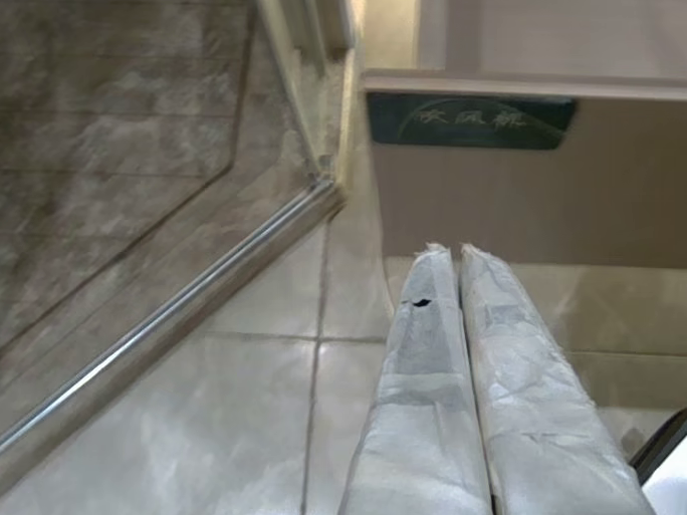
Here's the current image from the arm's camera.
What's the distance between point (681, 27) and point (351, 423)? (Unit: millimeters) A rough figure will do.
487 millimeters

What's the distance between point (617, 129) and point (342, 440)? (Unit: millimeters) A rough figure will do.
479 millimeters

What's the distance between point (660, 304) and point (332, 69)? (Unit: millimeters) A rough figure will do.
471 millimeters

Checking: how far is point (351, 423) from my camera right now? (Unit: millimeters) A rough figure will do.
696 millimeters

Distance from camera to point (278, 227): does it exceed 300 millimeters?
yes

